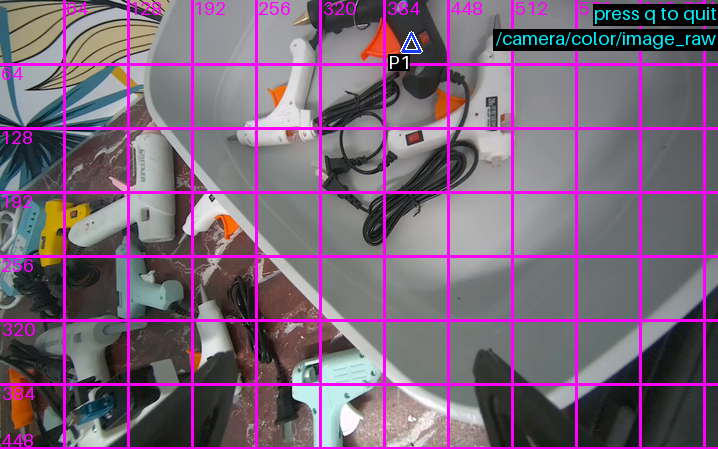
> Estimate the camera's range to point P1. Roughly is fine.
23 cm
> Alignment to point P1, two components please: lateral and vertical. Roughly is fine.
right by 5 cm, up by 12 cm
